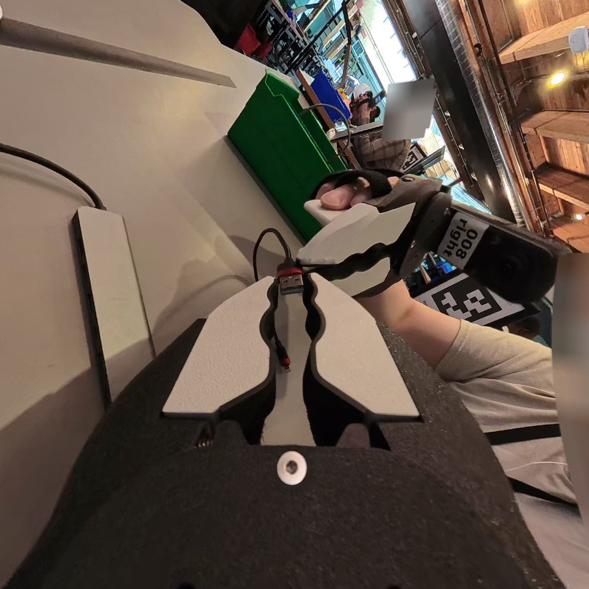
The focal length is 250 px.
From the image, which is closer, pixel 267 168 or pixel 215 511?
pixel 215 511

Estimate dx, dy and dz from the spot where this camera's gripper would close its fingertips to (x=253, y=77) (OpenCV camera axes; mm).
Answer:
(-133, -708, 671)

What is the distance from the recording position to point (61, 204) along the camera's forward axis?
15.6cm

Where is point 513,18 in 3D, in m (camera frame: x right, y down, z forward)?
(3.489, -4.405, 3.944)

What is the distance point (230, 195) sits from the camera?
1.043ft

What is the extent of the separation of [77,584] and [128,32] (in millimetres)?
479

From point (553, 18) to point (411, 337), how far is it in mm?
5825

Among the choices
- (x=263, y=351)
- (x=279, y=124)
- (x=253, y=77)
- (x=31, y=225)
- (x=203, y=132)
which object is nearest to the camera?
(x=263, y=351)

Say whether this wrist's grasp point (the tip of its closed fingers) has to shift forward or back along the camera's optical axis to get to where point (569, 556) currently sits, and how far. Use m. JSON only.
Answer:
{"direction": "forward", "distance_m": 0.112}

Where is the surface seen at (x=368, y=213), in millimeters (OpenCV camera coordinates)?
(43, -47, 143)

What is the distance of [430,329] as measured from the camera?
0.438 metres

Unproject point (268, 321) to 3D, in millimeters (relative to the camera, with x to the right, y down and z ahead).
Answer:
(-10, 11, 97)

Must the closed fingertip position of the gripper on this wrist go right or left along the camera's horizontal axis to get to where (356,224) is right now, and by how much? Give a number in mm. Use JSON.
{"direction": "right", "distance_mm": 37}

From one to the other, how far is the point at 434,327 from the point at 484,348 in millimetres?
79

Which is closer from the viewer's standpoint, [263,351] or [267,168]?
[263,351]

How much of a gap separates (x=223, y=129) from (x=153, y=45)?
122 millimetres

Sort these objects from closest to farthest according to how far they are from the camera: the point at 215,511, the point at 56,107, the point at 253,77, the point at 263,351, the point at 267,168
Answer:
the point at 215,511 → the point at 263,351 → the point at 56,107 → the point at 267,168 → the point at 253,77

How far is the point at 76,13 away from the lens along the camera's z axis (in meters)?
0.244

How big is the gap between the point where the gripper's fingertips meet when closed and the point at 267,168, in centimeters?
32.2

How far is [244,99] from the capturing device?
53.7cm

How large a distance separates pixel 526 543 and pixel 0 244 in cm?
21.9

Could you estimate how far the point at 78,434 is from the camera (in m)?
0.117

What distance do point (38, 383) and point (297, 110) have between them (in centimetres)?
59.3

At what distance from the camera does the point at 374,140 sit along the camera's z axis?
1824 millimetres

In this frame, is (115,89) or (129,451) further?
(115,89)

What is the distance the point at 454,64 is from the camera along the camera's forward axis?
453.7cm

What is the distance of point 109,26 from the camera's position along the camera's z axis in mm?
275
